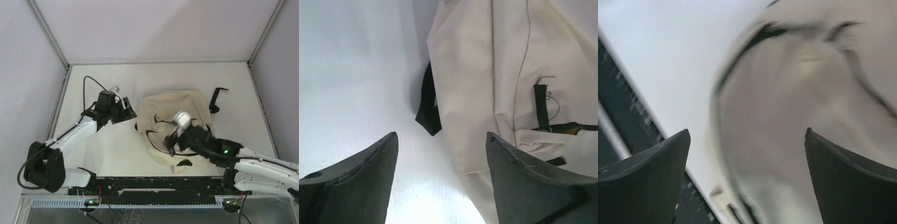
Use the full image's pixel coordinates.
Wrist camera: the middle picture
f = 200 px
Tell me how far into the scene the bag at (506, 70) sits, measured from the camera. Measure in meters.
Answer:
Somewhere near 0.181 meters.
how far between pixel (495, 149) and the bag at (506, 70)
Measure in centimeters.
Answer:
I'd say 8.8 centimeters.
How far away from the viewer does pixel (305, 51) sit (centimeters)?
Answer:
15.8 centimeters from the camera.
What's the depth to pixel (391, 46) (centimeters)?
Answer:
Pixel (391, 46) sits about 19.0 centimeters away.
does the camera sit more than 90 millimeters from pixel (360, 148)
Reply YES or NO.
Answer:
YES
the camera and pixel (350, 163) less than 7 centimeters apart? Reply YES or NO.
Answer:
NO
